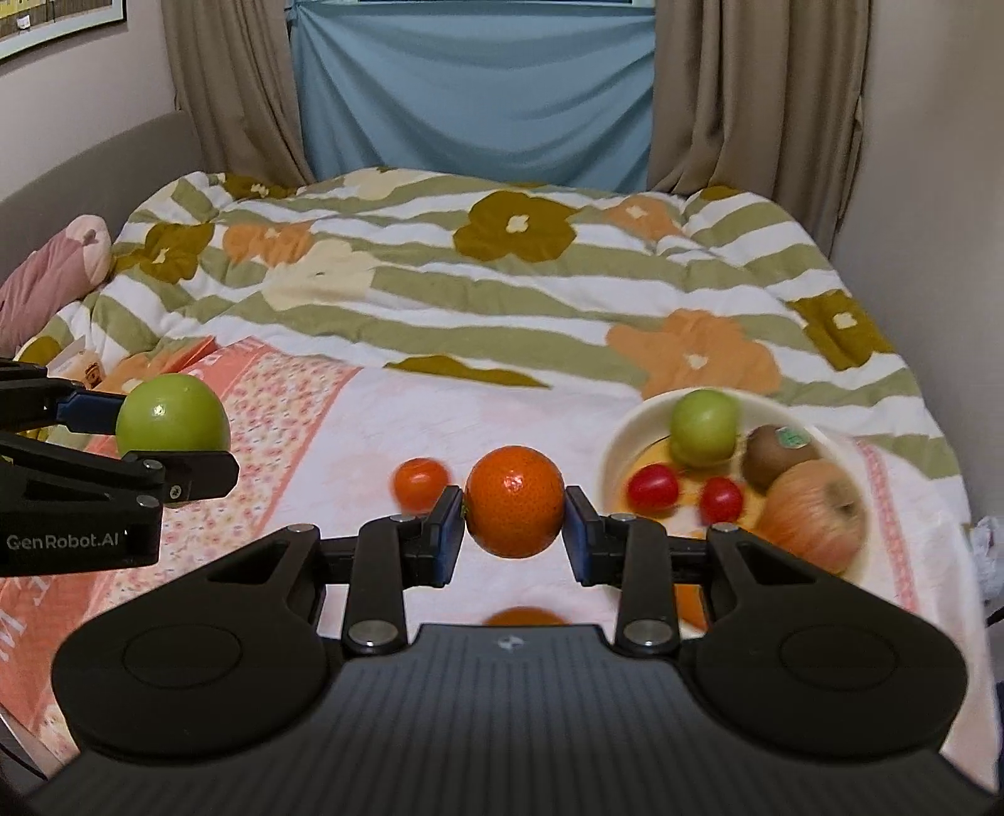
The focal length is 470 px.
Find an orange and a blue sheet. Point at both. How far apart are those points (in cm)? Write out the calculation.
Orange: at (514, 494), depth ≈ 13.0 cm
Blue sheet: at (489, 89), depth ≈ 122.4 cm
Difference in the image plane ≈ 95.0 cm
Depth difference = 122.4 - 13.0 = 109.4 cm
Straight-line distance = √(difference in the image plane² + depth difference²) = √(95.0² + 109.4²) = 144.9 cm
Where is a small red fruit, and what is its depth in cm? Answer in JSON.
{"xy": [653, 488], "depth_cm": 27.3}
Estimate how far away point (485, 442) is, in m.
0.336
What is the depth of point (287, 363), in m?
0.407
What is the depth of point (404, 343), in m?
0.735
